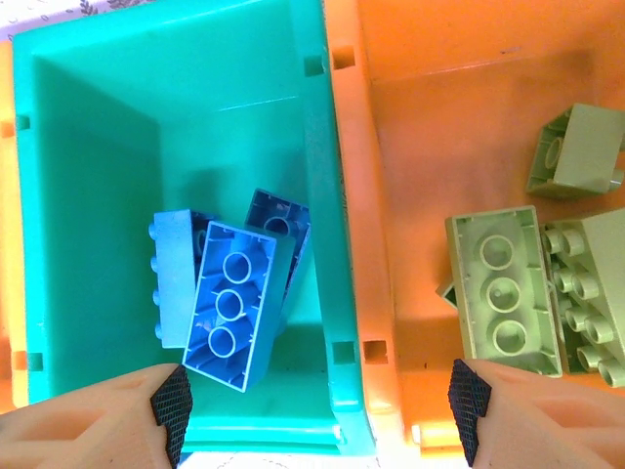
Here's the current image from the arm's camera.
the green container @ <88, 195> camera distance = 15.5 centimeters
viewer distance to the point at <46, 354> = 13.5 centimeters
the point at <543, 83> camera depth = 17.3 centimeters
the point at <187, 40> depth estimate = 14.3 centimeters
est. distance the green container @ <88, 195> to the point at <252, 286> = 7.7 centimeters
